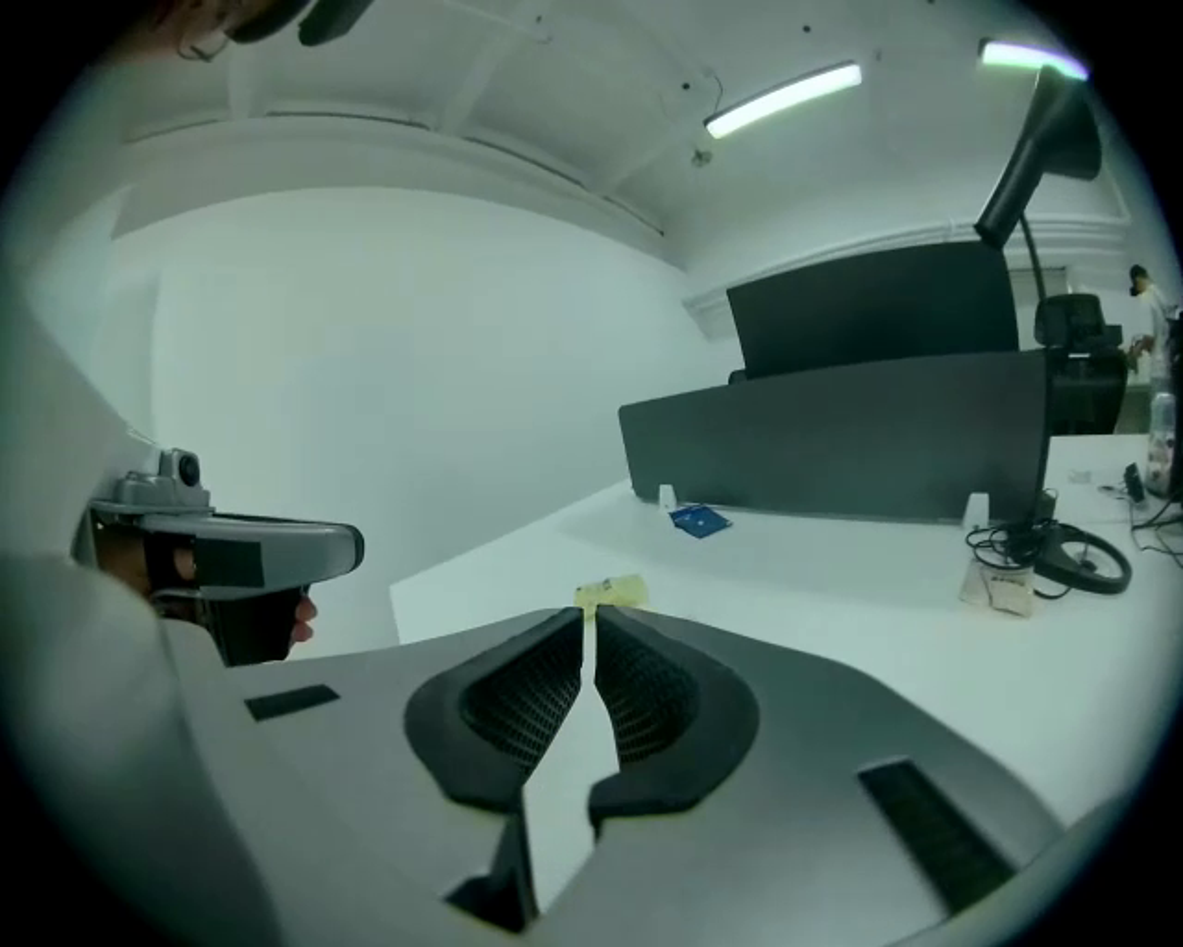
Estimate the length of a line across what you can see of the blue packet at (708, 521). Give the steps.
True size: about 10.9 cm
Edges: (673, 521), (731, 521)
Size in the image = 731 - 673 = 58 px
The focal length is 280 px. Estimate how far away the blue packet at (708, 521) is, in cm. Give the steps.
Depth = focal length * true size / size in the image = 280 * 10.9 / 58 = 52.6 cm
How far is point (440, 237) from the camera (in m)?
1.15
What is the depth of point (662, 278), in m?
2.53
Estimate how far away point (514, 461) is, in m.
1.40
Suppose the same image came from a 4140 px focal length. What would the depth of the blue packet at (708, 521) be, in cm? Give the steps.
Depth = focal length * true size / size in the image = 4140 * 10.9 / 58 = 778.0 cm
